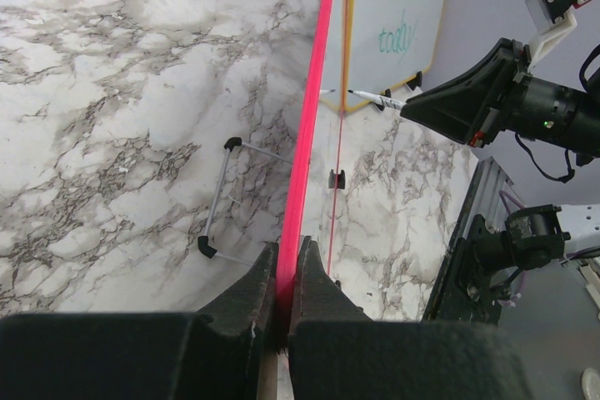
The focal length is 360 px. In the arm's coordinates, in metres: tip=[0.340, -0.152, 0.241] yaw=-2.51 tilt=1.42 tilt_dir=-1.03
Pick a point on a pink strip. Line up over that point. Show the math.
Pink strip: pixel (304, 142)
Going straight down, the gripper lands at: (161, 334)
Offset right in the picture ~ -0.014 m (measured parallel to the ground, though from here the point appears right of the landing spot)
Offset up in the picture ~ 0.024 m
Picture right, in the arm's axes = (cos(yaw), sin(yaw)) = (cos(-2.51), sin(-2.51)) = (-0.807, -0.590)
Picture up, in the arm's axes = (-sin(yaw), cos(yaw)) = (0.590, -0.807)
Move = offset right * picture right + offset up * picture up = -0.014 * (-0.807, -0.590) + 0.024 * (0.590, -0.807) = (0.025, -0.011) m
Goal = tip + move = (0.340, -0.152) + (0.025, -0.011) = (0.365, -0.163) m
Length of the move = sqrt(0.025**2 + (-0.011)**2) = 0.027 m
Lined up before the move (within 0.02 m)? 0.027 >= 0.02, so no
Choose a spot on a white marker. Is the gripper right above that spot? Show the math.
White marker: pixel (395, 104)
Going straight down, the gripper lands at: (161, 334)
Offset right in the picture ~ 0.189 m
Offset up in the picture ~ 0.257 m
Picture right, in the arm's axes = (cos(yaw), sin(yaw)) = (cos(-2.51), sin(-2.51)) = (-0.807, -0.590)
Picture up, in the arm's axes = (-sin(yaw), cos(yaw)) = (0.590, -0.807)
Move = offset right * picture right + offset up * picture up = 0.189 * (-0.807, -0.590) + 0.257 * (0.590, -0.807) = (-0.001, -0.319) m
Goal = tip + move = (0.340, -0.152) + (-0.001, -0.319) = (0.339, -0.471) m
Length of the move = sqrt((-0.001)**2 + (-0.319)**2) = 0.319 m
Lined up (within 0.02 m)? 0.319 >= 0.02, so no
